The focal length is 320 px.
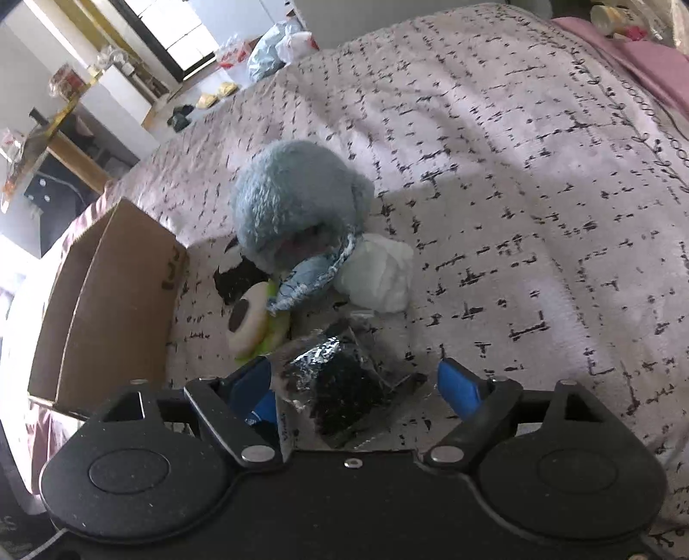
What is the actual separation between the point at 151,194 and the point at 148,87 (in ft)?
9.517

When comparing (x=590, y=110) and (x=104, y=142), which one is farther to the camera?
(x=104, y=142)

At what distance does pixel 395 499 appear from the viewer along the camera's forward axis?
4.5 cm

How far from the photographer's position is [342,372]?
0.156 metres

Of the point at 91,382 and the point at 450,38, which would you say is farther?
the point at 450,38

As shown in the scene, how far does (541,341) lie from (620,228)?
0.333ft

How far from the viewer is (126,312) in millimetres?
218

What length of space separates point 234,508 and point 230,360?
19.6 cm

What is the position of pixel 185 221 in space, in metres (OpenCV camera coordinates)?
(-0.200, -0.075, 0.339)

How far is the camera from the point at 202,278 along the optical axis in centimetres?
27.6

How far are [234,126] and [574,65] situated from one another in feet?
1.488

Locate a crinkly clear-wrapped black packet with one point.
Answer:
(340, 388)

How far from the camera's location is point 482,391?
3.57 inches

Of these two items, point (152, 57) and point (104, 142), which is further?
point (152, 57)

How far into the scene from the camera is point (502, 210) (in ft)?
0.638

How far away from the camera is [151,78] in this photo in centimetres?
212.6

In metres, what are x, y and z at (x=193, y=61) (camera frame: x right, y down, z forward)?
(-1.559, -2.157, 2.263)

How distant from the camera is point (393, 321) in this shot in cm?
18.7
